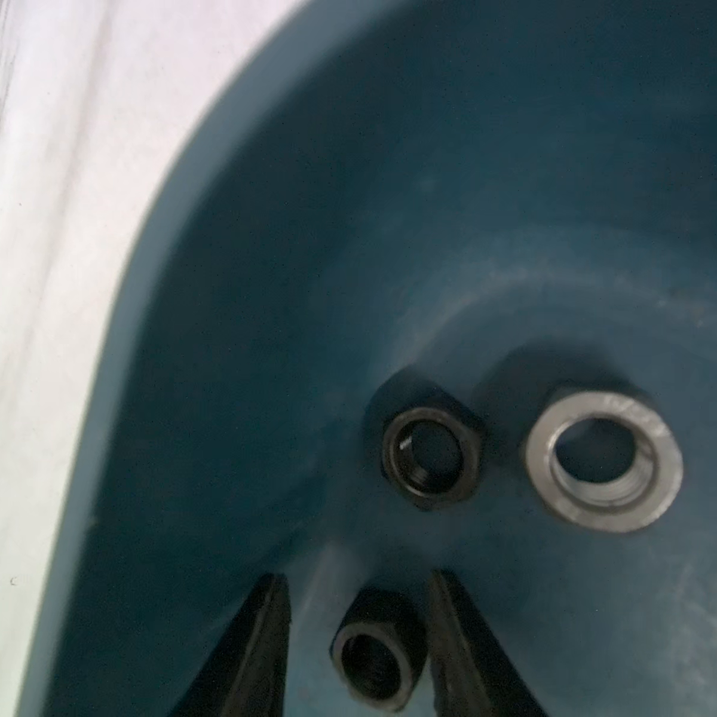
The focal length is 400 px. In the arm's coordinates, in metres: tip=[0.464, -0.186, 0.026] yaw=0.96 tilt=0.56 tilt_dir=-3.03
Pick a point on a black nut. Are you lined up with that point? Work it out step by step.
Black nut: at (380, 657)
Spot straight below the gripper: (357, 571)
Error right in the picture ≈ 0.007 m
Error up in the picture ≈ -0.016 m
Picture right, in the arm's axes = (cos(yaw), sin(yaw)) = (cos(0.96), sin(0.96)) = (0.574, 0.819)
Picture up, in the arm's axes = (-sin(yaw), cos(yaw)) = (-0.819, 0.574)
Move = error right × picture right + error up × picture up = 0.007 × (0.574, 0.819) + (-0.016) × (-0.819, 0.574) = (0.017, -0.003) m
New position = tip + move = (0.464, -0.186) + (0.017, -0.003) = (0.481, -0.189) m
Distance to move = √(0.017² + (-0.003)²) = 0.017 m
Lined up (within 0.02 m)? 0.017 < 0.02, so yes
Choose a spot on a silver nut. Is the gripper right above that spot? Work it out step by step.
Silver nut: at (604, 459)
Spot straight below the gripper: (357, 571)
Error right in the picture ≈ 0.052 m
Error up in the picture ≈ 0.033 m
Picture right, in the arm's axes = (cos(yaw), sin(yaw)) = (cos(0.96), sin(0.96)) = (0.574, 0.819)
Picture up, in the arm's axes = (-sin(yaw), cos(yaw)) = (-0.819, 0.574)
Move = error right × picture right + error up × picture up = 0.052 × (0.574, 0.819) + 0.033 × (-0.819, 0.574) = (0.003, 0.062) m
New position = tip + move = (0.464, -0.186) + (0.003, 0.062) = (0.467, -0.124) m
Distance to move = √(0.003² + 0.062²) = 0.062 m
Lined up (within 0.02 m)? 0.062 ≥ 0.02, so no
